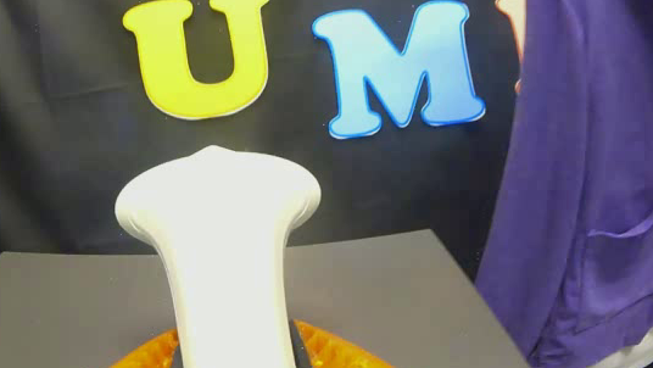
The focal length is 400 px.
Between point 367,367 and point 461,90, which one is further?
point 461,90

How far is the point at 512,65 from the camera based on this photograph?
0.805m

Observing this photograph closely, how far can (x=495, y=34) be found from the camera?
784 millimetres

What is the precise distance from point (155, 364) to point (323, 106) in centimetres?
76.7

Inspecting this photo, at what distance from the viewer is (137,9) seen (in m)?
0.703

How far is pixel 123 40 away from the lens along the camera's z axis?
0.716 m

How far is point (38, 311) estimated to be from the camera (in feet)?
0.928

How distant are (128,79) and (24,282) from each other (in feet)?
1.879

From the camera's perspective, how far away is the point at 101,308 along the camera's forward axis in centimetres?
30.0

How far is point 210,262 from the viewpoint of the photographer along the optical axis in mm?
131

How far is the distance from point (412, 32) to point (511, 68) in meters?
0.251

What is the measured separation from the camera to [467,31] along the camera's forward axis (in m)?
0.776

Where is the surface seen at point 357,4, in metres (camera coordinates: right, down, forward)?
(0.081, -0.428, 0.762)

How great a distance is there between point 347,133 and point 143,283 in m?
0.589

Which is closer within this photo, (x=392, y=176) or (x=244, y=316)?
(x=244, y=316)

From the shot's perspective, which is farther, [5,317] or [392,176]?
[392,176]

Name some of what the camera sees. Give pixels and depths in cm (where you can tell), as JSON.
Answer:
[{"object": "purple jacket", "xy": [614, 141]}, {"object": "white garment steamer", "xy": [233, 313], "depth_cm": 11.9}]

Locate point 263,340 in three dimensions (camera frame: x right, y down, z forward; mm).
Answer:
(-17, 56, 115)
